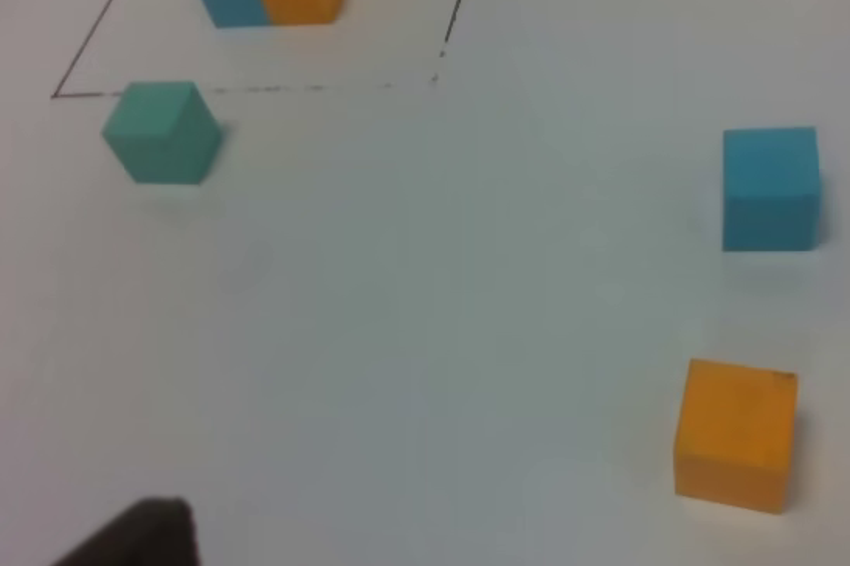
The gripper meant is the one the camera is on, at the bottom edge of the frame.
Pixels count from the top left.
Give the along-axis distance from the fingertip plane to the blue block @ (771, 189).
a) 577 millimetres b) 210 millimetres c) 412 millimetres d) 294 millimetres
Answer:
d) 294 millimetres
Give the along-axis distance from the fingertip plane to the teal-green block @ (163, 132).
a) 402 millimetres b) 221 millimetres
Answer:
a) 402 millimetres
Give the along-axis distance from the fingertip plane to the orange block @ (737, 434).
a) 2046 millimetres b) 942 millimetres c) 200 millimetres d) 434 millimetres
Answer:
c) 200 millimetres
